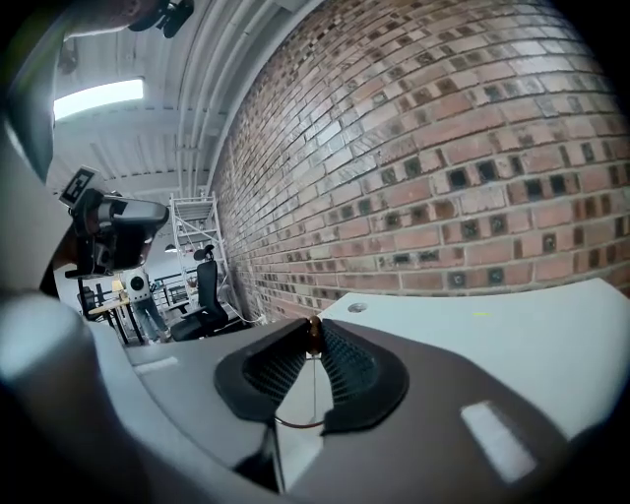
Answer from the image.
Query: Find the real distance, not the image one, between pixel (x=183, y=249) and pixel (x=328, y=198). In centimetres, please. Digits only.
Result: 209.1
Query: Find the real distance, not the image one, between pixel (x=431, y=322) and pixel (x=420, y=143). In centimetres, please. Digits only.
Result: 42.5
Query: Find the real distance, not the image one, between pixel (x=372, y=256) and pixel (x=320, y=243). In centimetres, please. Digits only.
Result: 22.3
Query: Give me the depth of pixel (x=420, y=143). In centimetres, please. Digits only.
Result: 28.0
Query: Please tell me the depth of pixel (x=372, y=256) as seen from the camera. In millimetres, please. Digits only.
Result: 449
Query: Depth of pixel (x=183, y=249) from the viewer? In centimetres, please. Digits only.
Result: 157.3
